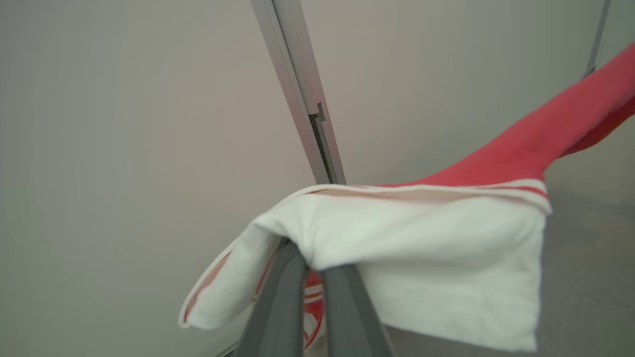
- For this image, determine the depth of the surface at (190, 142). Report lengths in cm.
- Approx. 35.2cm
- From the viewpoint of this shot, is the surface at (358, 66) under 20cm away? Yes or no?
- No
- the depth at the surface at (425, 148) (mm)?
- Approx. 619mm
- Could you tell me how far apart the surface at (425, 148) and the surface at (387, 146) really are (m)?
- Approx. 0.136m
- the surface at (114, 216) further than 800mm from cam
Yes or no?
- No
